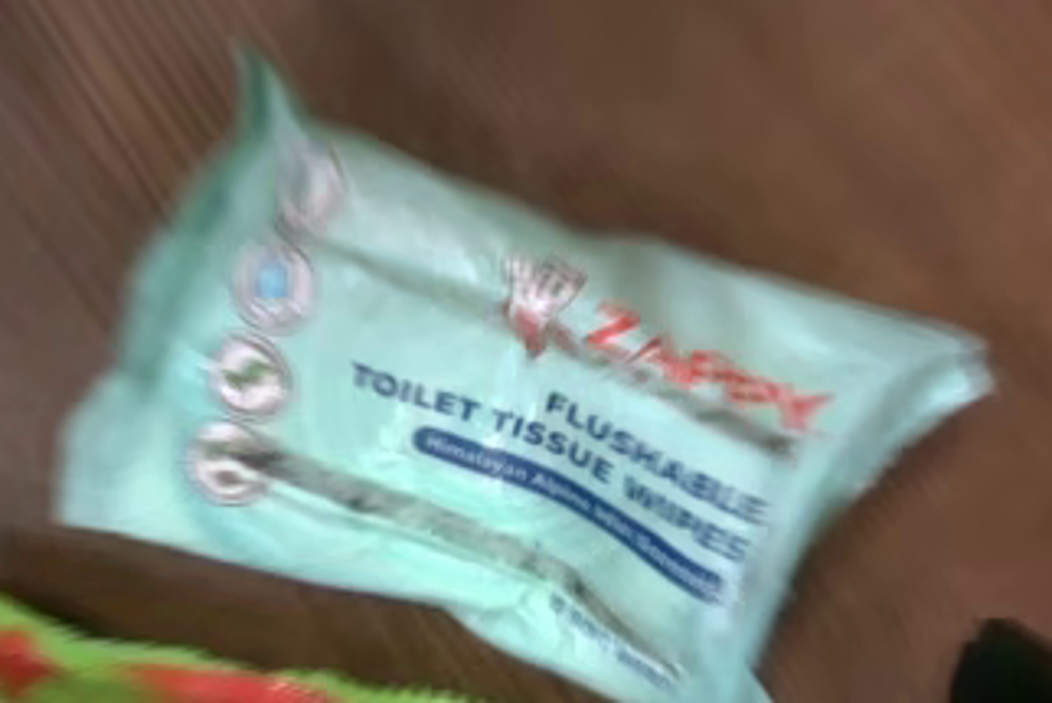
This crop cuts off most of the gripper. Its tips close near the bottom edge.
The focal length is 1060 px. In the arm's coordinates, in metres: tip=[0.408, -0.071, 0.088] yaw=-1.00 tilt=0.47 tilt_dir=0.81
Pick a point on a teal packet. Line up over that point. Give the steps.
Teal packet: at (472, 410)
Spot straight below the gripper: (484, 530)
Offset right in the picture ≈ -0.002 m
Offset up in the picture ≈ 0.019 m
Picture right, in the arm's axes = (cos(yaw), sin(yaw)) = (cos(-1.00), sin(-1.00)) = (0.540, -0.841)
Picture up, in the arm's axes = (-sin(yaw), cos(yaw)) = (0.841, 0.540)
Move = offset right × picture right + offset up × picture up = -0.002 × (0.540, -0.841) + 0.019 × (0.841, 0.540) = (0.015, 0.012) m
Target = tip + move = (0.408, -0.071) + (0.015, 0.012) = (0.423, -0.059) m
Length of the move = √(0.015² + 0.012²) = 0.019 m
Lined up already (within 0.02 m)? 0.019 < 0.02, so yes
